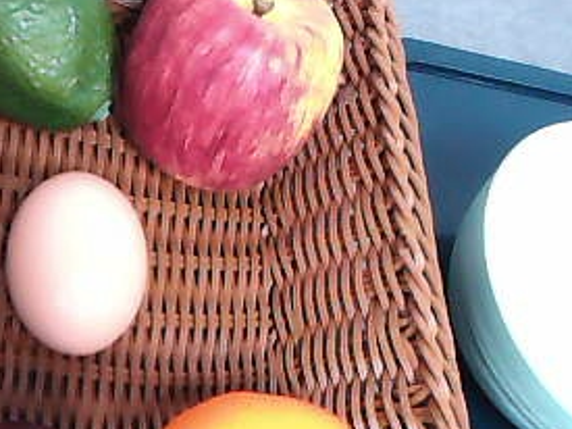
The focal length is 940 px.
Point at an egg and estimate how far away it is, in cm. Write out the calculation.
Location: (75, 261)
Endpoints: (76, 173), (76, 355)
Span in pixels = 355 - 173 = 182 px
True span ≈ 5.7 cm
Depth = focal length · true span / span in pixels = 940 · 5.7 / 182 = 29.4 cm
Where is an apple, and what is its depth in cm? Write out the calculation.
Location: (234, 61)
Endpoints: (136, 28), (316, 118)
Span in pixels = √((316 - 136)² + (118 - 28)²) = 201 px
True span ≈ 6.5 cm
Depth = focal length · true span / span in pixels = 940 · 6.5 / 201 = 30.4 cm
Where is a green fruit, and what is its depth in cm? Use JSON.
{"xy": [1, 5], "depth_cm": 28.8}
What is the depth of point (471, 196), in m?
0.413
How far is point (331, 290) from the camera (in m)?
0.326
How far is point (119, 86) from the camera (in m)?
0.323
